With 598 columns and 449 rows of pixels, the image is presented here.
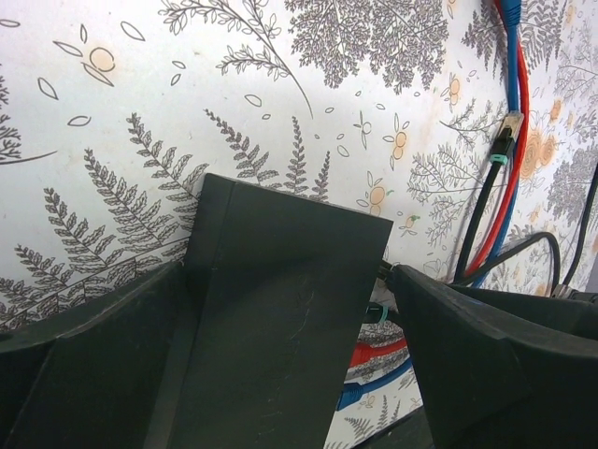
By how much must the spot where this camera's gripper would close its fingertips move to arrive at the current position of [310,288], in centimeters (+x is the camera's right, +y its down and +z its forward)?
(1.0, 1.0, 1.9)

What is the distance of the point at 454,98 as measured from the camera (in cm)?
24.3

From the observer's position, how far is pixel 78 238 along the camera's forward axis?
0.129 m

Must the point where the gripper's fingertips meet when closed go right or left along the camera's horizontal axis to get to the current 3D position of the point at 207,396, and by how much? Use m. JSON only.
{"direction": "left", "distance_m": 0.033}

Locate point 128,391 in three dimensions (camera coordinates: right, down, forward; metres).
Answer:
(-0.045, 0.046, 0.101)

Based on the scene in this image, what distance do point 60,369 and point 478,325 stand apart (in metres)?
0.090

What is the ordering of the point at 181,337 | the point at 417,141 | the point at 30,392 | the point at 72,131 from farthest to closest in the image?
the point at 417,141 > the point at 181,337 > the point at 72,131 > the point at 30,392

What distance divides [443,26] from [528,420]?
0.728ft

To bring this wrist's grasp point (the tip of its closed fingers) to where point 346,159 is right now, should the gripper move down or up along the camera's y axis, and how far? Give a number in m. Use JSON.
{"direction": "up", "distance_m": 0.055}

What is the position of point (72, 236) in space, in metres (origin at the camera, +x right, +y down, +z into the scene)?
(-0.077, 0.003, 0.127)

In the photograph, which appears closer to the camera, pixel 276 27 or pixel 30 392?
pixel 30 392

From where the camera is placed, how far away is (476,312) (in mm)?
92

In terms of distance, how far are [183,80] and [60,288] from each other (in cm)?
8.7

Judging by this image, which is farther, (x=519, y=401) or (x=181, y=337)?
(x=181, y=337)

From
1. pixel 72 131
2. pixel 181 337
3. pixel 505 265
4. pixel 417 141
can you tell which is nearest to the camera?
pixel 72 131

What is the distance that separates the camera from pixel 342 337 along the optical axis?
193 mm

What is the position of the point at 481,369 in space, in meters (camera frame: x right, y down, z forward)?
(0.043, 0.032, 0.082)

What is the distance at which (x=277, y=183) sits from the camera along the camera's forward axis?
174mm

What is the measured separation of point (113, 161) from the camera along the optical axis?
5.07 inches

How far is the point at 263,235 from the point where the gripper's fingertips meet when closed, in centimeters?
1.9

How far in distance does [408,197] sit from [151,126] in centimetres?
16.7

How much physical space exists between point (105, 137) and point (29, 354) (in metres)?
0.084

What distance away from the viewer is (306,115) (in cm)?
17.4

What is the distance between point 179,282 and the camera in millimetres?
145

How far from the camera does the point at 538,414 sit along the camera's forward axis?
0.211 feet

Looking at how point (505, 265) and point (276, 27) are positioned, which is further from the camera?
point (505, 265)

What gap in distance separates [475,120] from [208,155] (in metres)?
0.210
